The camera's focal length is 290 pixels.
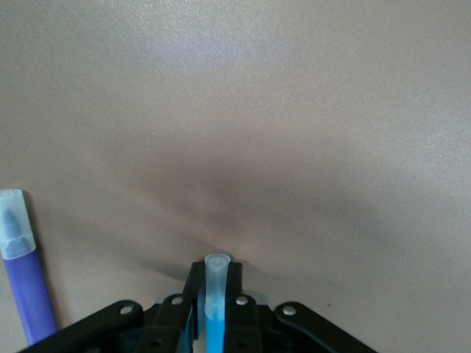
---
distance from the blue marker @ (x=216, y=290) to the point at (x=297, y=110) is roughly 10.5 cm
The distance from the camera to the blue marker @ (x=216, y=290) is 15.5 cm.
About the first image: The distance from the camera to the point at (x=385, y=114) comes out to 14.0 cm.
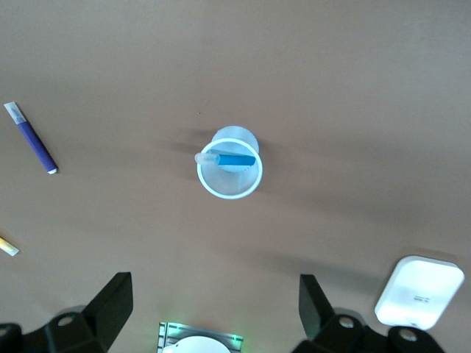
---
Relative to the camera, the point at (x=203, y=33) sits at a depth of 41.7 cm.
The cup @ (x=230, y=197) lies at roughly 41.4 cm from the camera.
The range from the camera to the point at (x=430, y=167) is 47.1 cm.
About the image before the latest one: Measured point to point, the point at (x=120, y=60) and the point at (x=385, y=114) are 13.2 cm apart.
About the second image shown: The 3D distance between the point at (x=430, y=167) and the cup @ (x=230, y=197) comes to 33.9 cm.
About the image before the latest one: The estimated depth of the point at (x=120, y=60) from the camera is 13.6 cm.
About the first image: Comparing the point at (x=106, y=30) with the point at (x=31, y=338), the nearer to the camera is the point at (x=106, y=30).
